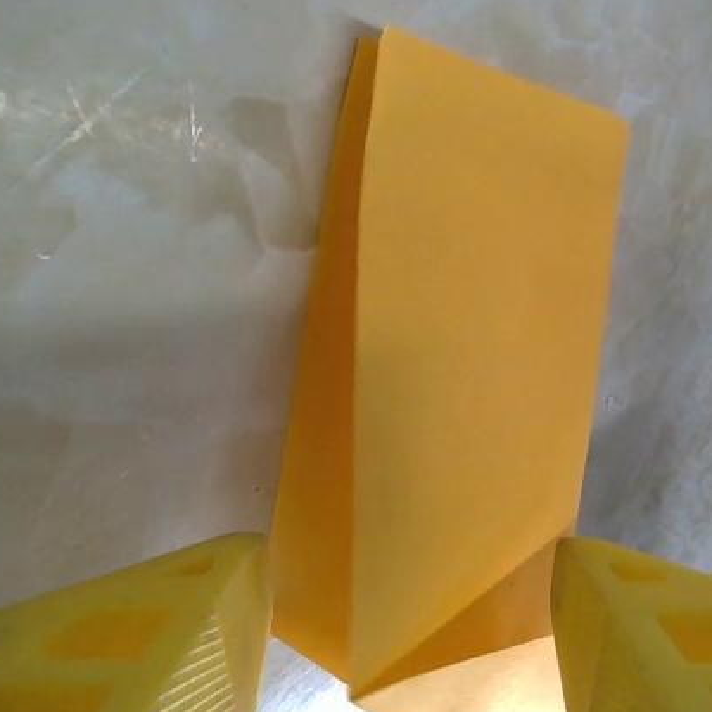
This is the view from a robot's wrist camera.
Query: Is the paper near (443, 401) less than 3 inches away from the gripper tips or not?
Result: Yes
